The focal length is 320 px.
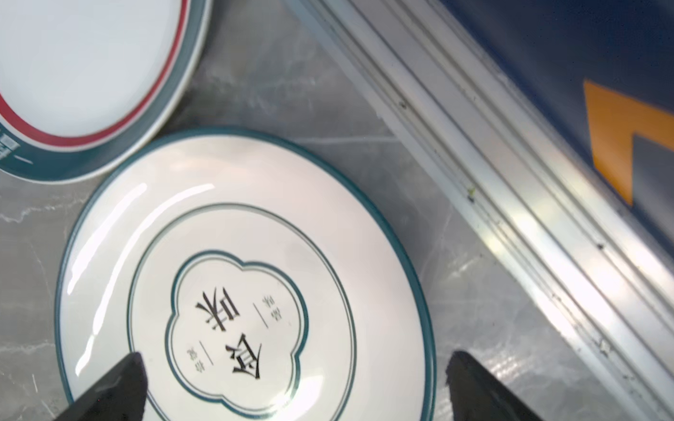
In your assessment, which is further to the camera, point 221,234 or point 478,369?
point 221,234

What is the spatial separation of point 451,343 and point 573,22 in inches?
5.30

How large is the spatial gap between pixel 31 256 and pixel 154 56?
0.506 feet

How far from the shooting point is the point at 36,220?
0.628 ft

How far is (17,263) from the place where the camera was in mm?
196

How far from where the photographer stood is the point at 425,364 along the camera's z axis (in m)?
0.156

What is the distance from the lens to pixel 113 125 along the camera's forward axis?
0.168m

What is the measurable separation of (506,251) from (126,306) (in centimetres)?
19.7

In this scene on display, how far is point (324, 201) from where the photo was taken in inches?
6.01

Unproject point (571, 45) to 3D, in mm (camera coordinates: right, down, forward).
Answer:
(91, -62, 136)

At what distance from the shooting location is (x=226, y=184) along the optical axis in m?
0.157

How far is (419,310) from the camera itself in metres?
0.153

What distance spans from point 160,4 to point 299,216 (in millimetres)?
135

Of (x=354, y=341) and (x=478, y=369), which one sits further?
(x=354, y=341)

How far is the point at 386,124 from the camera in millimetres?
157

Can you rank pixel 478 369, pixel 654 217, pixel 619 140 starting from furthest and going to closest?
1. pixel 654 217
2. pixel 619 140
3. pixel 478 369

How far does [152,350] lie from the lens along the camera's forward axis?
0.179m

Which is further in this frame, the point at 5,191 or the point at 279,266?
the point at 5,191

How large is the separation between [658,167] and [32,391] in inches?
14.43

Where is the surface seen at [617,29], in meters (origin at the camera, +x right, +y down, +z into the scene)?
(0.094, -0.058, 0.118)

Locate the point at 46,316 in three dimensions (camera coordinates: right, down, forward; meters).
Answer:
(-0.194, 0.067, 0.197)

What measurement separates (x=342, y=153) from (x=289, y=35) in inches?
2.49

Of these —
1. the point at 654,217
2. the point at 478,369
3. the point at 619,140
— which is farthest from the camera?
the point at 654,217
